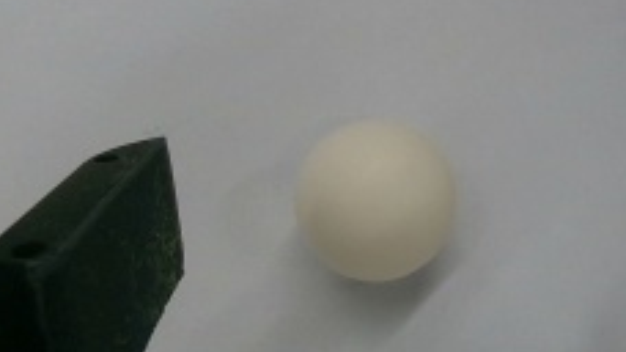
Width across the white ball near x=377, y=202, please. 3.8 centimeters.
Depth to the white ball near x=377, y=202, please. 13.3 centimeters.
